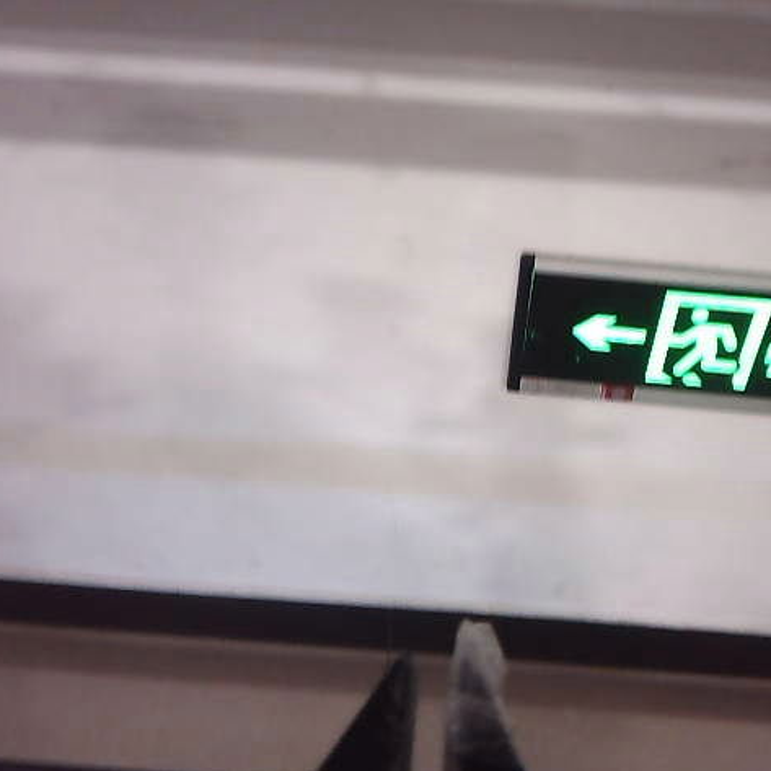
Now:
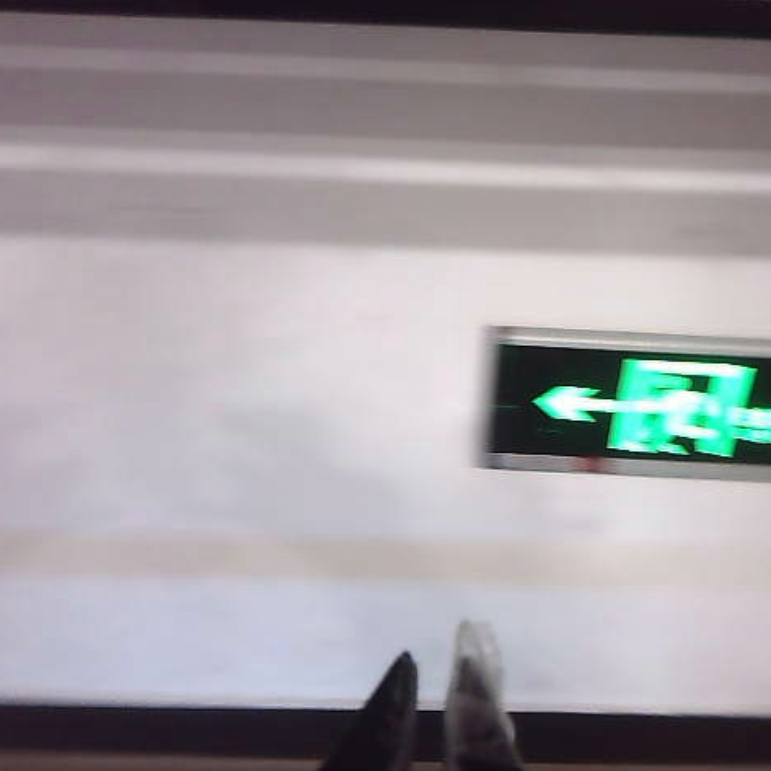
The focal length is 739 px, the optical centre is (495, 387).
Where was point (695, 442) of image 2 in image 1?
[723, 377]
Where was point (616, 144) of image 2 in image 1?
[663, 65]
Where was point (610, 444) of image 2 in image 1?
[638, 376]
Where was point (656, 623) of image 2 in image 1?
[666, 545]
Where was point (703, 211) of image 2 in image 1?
[748, 139]
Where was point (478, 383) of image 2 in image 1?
[505, 309]
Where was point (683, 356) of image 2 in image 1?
[715, 289]
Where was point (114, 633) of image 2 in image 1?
[147, 531]
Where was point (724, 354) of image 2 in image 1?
[756, 289]
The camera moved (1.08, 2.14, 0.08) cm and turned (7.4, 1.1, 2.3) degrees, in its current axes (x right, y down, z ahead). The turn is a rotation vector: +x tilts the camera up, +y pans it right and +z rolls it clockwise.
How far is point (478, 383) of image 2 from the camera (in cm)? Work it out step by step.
Match in image 1: (505, 309)
Lens distortion: small
Corrected for the turn = (505, 309) rotated by (-7.4, -1.1, -2.3) degrees = (490, 405)
Shift in y = 405 - 383 = 22 px
Pixels from centre = 405 - 387 = 18 px
Depth = (focal length * move down - pixels from centre * move ahead) / shift = (739 * 2.14 - 18 * 0.08) / 22 = (1581.46 - 1.44) / 22 = 1580.02 / 22 = 71.8 cm
